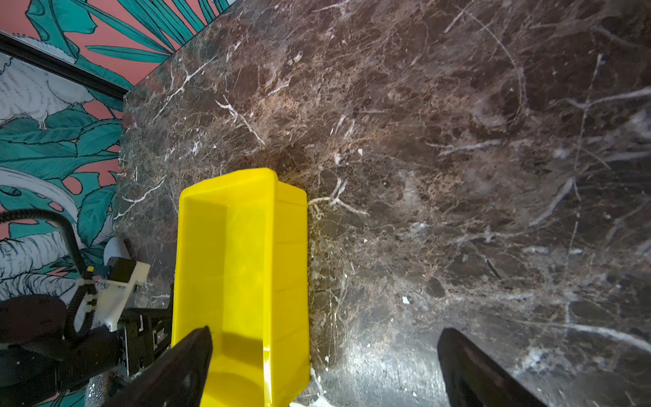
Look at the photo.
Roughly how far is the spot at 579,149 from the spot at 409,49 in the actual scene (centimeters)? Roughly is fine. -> 17 cm
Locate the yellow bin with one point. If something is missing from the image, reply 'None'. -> 239,264
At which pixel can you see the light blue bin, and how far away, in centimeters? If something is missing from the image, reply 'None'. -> None
